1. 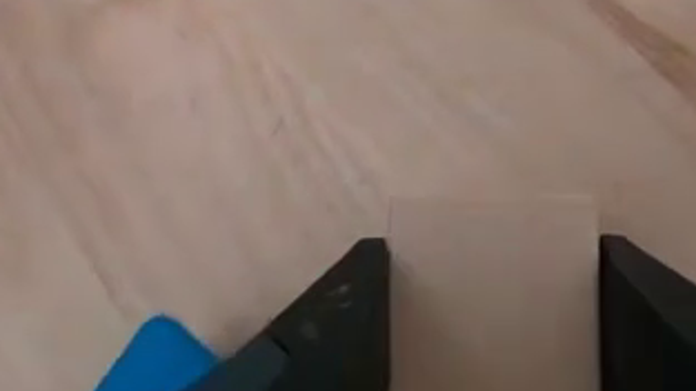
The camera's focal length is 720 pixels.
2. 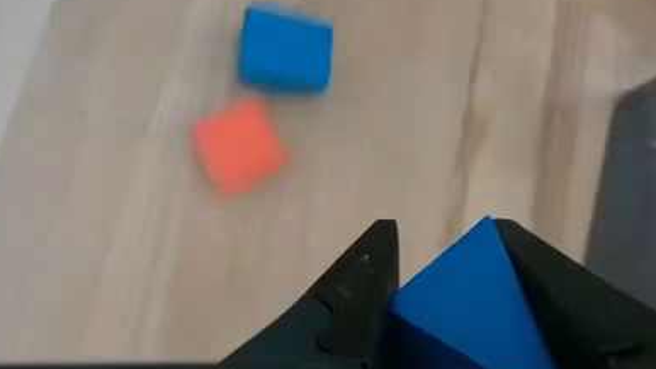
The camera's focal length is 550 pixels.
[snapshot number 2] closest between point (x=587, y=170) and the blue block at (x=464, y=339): the blue block at (x=464, y=339)
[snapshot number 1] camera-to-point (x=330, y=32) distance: 122 mm
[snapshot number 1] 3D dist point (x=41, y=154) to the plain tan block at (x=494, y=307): 84 mm
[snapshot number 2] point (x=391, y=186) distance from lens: 249 mm
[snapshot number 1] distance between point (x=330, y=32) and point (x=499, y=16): 29 mm
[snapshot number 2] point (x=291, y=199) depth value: 235 mm
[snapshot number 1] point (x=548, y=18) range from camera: 113 mm
